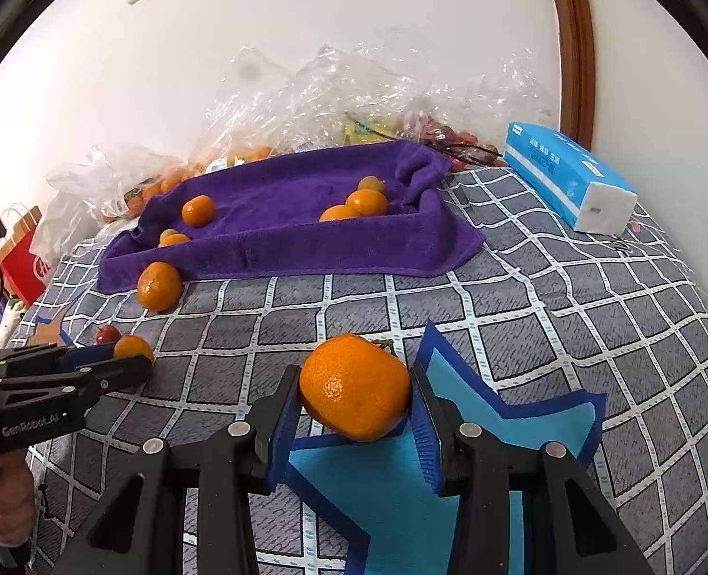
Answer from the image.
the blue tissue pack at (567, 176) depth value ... 8 in
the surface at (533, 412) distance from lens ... 4 in
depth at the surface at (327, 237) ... 8 in
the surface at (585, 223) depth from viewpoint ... 8 in
